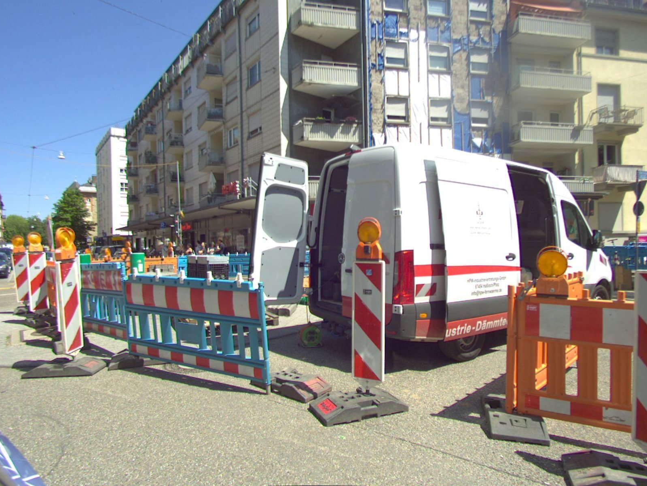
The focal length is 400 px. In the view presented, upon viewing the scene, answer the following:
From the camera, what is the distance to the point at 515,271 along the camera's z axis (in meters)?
4.60

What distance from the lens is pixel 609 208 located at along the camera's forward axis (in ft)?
21.1

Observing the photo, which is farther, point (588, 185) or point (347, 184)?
point (588, 185)

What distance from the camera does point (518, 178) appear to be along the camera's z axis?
4.84 m

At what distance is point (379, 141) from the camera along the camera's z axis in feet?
15.5

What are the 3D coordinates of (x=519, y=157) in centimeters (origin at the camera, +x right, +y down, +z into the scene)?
(238, -101, 493)

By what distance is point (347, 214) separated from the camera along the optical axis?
570cm

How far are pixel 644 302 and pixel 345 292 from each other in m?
3.31

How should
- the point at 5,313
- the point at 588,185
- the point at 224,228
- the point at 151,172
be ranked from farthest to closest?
the point at 151,172, the point at 224,228, the point at 5,313, the point at 588,185

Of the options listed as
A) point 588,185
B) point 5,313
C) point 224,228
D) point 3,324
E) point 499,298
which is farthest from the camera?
point 224,228

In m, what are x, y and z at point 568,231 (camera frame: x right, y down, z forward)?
(3.68, -0.18, 6.12)

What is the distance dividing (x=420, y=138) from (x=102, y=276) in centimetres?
415

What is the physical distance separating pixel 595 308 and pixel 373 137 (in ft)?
14.2

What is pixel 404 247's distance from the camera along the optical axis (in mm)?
3737

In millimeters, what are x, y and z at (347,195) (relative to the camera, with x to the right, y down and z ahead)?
(333, -638, 5649)

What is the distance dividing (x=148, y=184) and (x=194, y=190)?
1406 centimetres

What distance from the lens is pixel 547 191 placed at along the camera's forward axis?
5.34 metres

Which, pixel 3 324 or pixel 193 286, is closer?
pixel 3 324

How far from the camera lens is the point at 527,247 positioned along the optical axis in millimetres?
4734

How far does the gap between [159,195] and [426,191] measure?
3895cm

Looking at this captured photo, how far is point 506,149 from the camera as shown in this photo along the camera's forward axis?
189 inches

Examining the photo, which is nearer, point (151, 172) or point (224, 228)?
point (224, 228)

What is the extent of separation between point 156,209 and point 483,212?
40.3m
